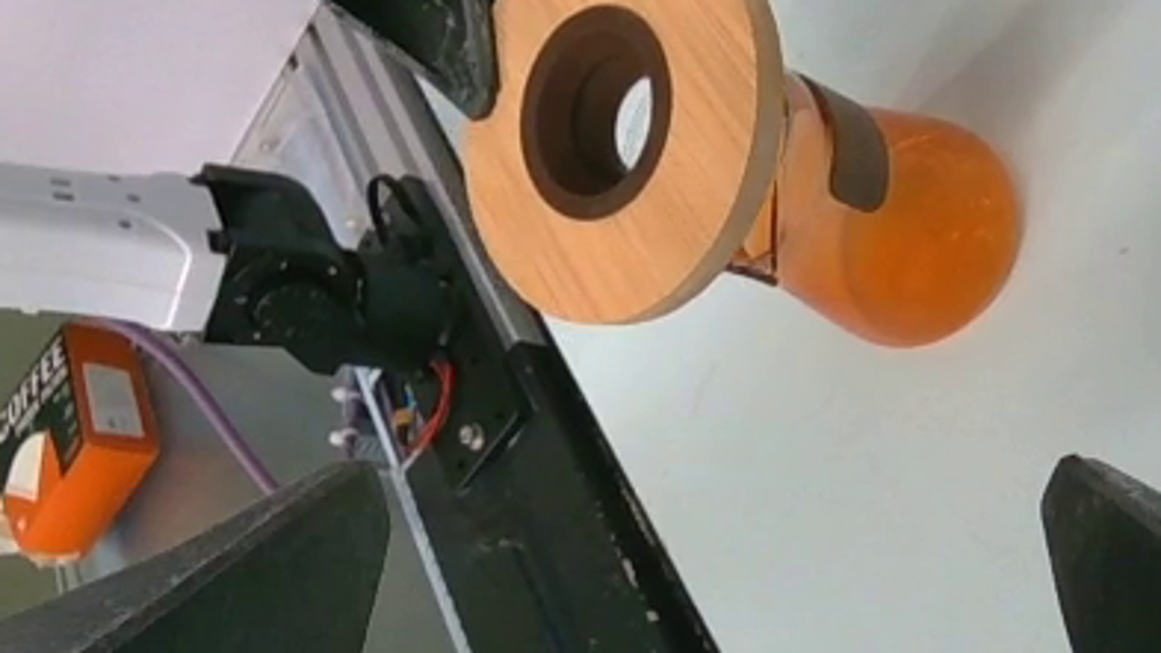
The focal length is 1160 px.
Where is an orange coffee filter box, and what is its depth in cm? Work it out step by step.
Location: (75, 435)
Edges: (13, 530), (136, 353)
Apparent size = sqrt((136 - 13)**2 + (530 - 353)**2) = 216 px
Actual size ~ 16.6 cm
Distance from the camera = focal length * actual size / apparent size = 1160 * 16.6 / 216 = 89.1 cm
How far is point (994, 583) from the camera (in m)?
0.415
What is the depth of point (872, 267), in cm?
39.0
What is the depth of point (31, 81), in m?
0.782
